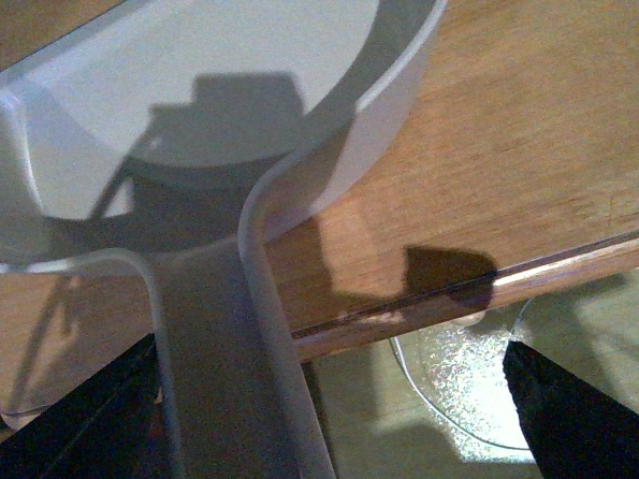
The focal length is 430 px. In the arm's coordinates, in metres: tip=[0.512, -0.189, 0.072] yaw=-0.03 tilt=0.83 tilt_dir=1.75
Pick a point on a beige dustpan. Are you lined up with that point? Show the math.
Beige dustpan: at (199, 97)
Going straight down, the gripper lands at: (378, 382)
Offset right in the image ≈ -0.068 m
Offset up in the image ≈ 0.121 m
Image right, in the arm's axes = (cos(yaw), sin(yaw)) = (cos(-0.03), sin(-0.03)) = (1.000, -0.030)
Image up, in the arm's axes = (-sin(yaw), cos(yaw)) = (0.030, 1.000)
Move = offset right · image right + offset up · image up = -0.068 · (1.000, -0.030) + 0.121 · (0.030, 1.000) = (-0.064, 0.123) m
Target = tip + move = (0.512, -0.189) + (-0.064, 0.123) = (0.448, -0.066) m
Length of the move = √((-0.064)² + 0.123²) = 0.139 m
Lined up (within 0.02 m)? 0.139 ≥ 0.02, so no
